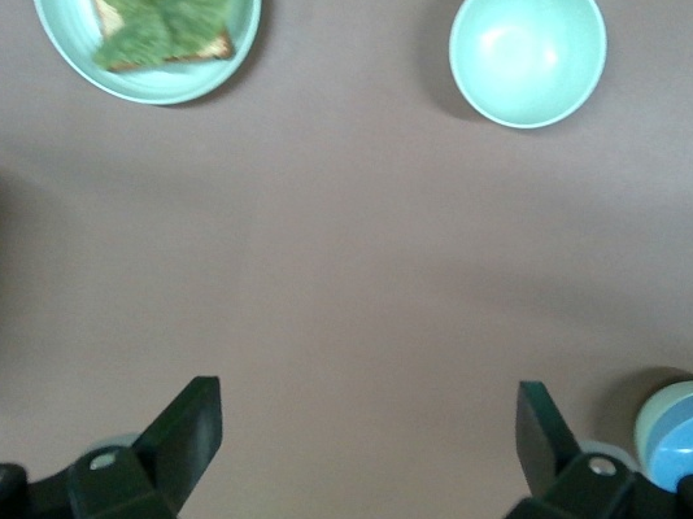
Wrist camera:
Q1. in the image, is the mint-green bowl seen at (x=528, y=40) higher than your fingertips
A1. yes

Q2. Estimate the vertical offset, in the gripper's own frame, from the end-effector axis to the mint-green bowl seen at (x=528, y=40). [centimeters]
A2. 20.2 up

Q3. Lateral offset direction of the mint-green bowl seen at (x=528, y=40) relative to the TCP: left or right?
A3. right

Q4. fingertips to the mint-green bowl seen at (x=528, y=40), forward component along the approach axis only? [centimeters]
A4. 33.0

